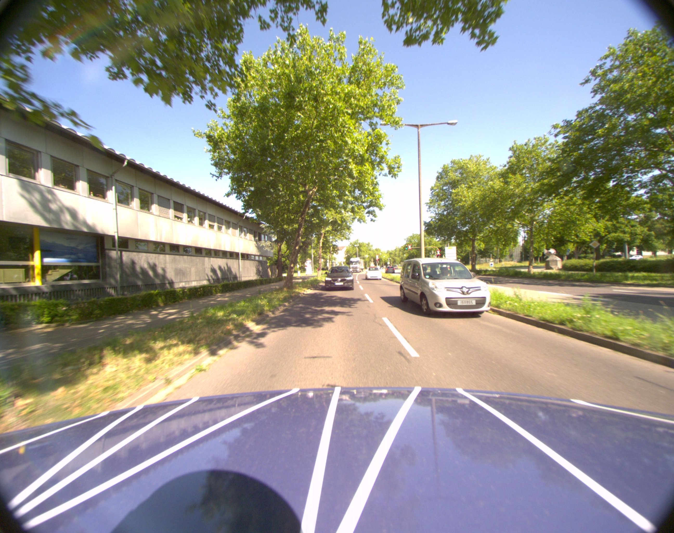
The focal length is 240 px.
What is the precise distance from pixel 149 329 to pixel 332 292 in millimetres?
9967

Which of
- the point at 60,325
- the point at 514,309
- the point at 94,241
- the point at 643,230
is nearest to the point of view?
the point at 514,309

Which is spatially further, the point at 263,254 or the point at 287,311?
the point at 263,254

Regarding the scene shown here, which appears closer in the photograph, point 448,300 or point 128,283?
point 448,300

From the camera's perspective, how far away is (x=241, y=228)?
30269 millimetres

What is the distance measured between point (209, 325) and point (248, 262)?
26.9 m

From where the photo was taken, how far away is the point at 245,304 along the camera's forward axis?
1075 centimetres

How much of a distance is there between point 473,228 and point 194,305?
34052mm

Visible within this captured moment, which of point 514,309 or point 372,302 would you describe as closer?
point 514,309

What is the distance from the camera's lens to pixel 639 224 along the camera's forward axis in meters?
33.2

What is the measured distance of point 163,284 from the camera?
18.0 m

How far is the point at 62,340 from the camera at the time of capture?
6.61 metres

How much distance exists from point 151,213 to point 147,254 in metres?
2.90

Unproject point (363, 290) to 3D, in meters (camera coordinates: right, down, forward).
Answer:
(1.70, 1.43, 16.00)

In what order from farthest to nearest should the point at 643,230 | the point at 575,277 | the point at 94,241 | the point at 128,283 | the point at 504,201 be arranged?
the point at 643,230, the point at 504,201, the point at 575,277, the point at 128,283, the point at 94,241

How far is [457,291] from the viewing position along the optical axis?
7474mm

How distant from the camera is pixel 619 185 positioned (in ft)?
53.6

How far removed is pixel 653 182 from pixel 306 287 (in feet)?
84.4

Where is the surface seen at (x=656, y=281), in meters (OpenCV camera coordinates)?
(19.44, 0.77, 14.47)

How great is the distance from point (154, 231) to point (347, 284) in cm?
1414

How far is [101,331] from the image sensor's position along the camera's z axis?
7495 millimetres

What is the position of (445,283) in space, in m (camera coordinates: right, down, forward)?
(3.56, 0.48, 7.91)

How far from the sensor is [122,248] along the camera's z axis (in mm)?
15403
